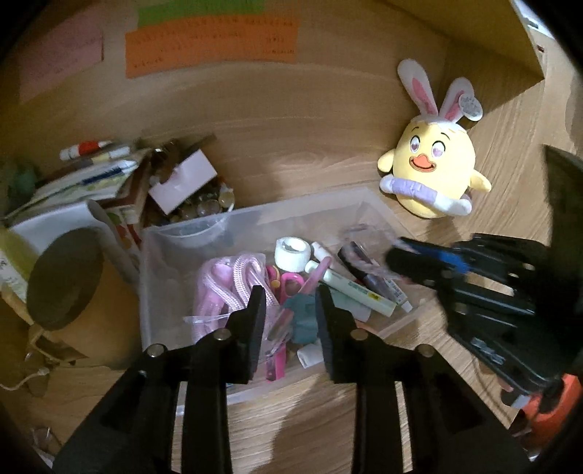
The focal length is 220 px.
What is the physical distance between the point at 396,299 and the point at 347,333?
17.9cm

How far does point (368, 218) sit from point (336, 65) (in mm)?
222

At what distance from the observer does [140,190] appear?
18.1cm

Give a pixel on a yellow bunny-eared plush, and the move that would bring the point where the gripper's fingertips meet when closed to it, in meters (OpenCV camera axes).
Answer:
(434, 174), offset (0.219, -0.129, 0.153)

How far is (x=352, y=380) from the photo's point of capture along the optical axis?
6.3cm

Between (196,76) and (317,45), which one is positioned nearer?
(196,76)

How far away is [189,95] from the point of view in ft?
0.679

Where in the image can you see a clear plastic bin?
[255,214]

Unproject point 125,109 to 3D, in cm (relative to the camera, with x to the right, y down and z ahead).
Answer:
(-19.5, -15.0, 17.8)

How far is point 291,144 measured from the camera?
31.2cm

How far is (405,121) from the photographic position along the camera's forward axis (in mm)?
350

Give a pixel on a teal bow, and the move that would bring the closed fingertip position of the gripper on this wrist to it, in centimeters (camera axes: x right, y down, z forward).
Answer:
(302, 314), offset (1.0, 2.9, 4.4)

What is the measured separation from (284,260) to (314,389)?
0.443 ft

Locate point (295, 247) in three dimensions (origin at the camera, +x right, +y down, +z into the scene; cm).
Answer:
(0.5, 1.3, 24.9)

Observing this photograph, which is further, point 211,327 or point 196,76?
point 196,76

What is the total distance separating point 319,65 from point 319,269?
0.265m

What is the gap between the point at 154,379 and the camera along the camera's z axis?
0.165ft

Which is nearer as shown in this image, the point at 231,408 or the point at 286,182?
the point at 231,408

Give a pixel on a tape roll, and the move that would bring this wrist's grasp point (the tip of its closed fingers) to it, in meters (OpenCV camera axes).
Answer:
[293, 251], offset (0.003, -0.019, 0.105)

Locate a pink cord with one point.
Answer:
(226, 284)

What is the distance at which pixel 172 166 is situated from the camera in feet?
0.627

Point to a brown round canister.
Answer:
[62, 281]

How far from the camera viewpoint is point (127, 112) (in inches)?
7.15
